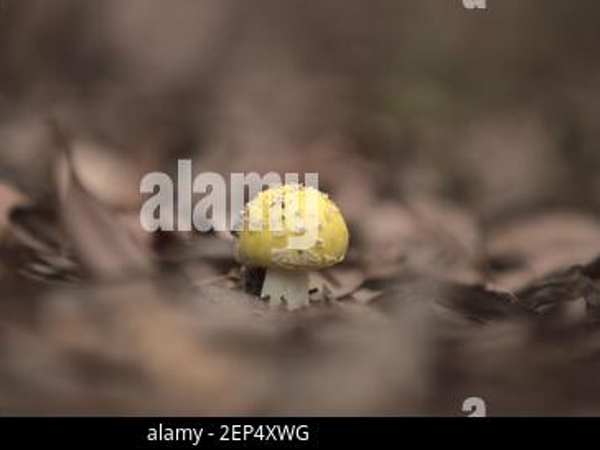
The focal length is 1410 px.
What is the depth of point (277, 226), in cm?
52.1
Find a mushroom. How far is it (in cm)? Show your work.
Pixel: (290, 239)
Opposite edges: (272, 305), (305, 187)
Size in pixels = sqrt((305 - 272)**2 + (305 - 187)**2) = 123 px
Actual size ~ 4.6 cm
Depth = focal length * actual size / size in pixels = 1410 * 4.6 / 123 = 52.7 cm
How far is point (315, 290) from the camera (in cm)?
54.6
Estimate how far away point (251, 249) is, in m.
0.53
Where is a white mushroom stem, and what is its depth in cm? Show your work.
Pixel: (285, 287)
Opposite edges: (262, 282), (307, 294)
Size in pixels = sqrt((307 - 262)**2 + (294 - 282)**2) = 47 px
Actual size ~ 1.7 cm
Depth = focal length * actual size / size in pixels = 1410 * 1.7 / 47 = 51.0 cm
